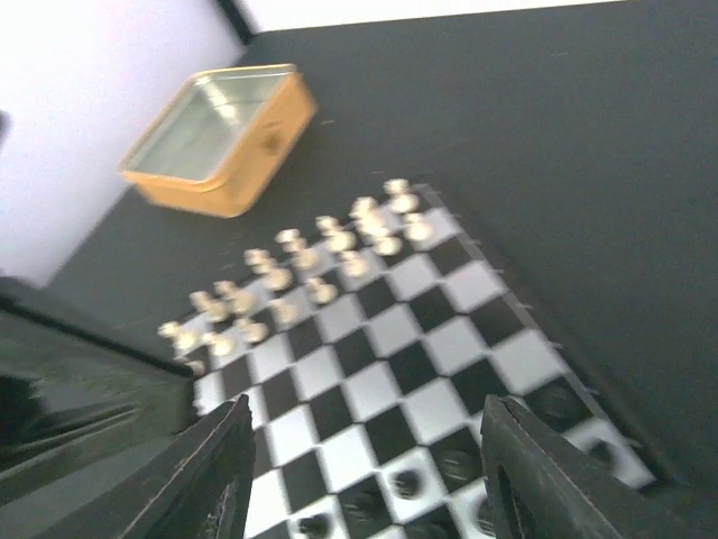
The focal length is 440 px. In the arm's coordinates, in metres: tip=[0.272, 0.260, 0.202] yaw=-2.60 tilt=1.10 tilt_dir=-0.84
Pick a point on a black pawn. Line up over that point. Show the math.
Black pawn: pixel (407, 482)
Going straight down, the gripper lands at: (482, 516)
Error right in the image ≈ -0.040 m
Error up in the image ≈ 0.018 m
Image right, in the arm's axes = (cos(yaw), sin(yaw)) = (cos(-2.60), sin(-2.60)) = (-0.857, -0.516)
Image up, in the arm's axes = (-sin(yaw), cos(yaw)) = (0.516, -0.857)
Move = error right × image right + error up × image up = -0.040 × (-0.857, -0.516) + 0.018 × (0.516, -0.857) = (0.044, 0.005) m
New position = tip + move = (0.272, 0.260) + (0.044, 0.005) = (0.316, 0.265) m
Length of the move = √(0.044² + 0.005²) = 0.044 m
Lined up before the move (within 0.02 m)? 0.044 ≥ 0.02, so no
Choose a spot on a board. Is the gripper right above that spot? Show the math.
Board: pixel (367, 390)
Going straight down, the gripper lands at: (482, 516)
Error right in the image ≈ -0.064 m
Error up in the image ≈ 0.077 m
Image right, in the arm's axes = (cos(yaw), sin(yaw)) = (cos(-2.60), sin(-2.60)) = (-0.857, -0.516)
Image up, in the arm's axes = (-sin(yaw), cos(yaw)) = (0.516, -0.857)
Move = error right × image right + error up × image up = -0.064 × (-0.857, -0.516) + 0.077 × (0.516, -0.857) = (0.095, -0.033) m
New position = tip + move = (0.272, 0.260) + (0.095, -0.033) = (0.367, 0.227) m
Length of the move = √(0.095² + (-0.033)²) = 0.101 m
Lined up (within 0.02 m)? 0.101 ≥ 0.02, so no
